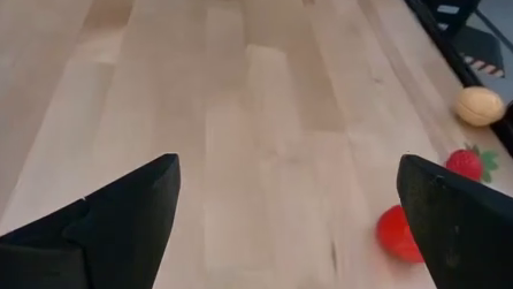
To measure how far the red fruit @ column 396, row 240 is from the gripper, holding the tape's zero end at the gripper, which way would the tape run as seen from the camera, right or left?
Right.
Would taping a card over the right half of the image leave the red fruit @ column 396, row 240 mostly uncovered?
No.
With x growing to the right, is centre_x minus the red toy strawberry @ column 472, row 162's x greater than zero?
No.
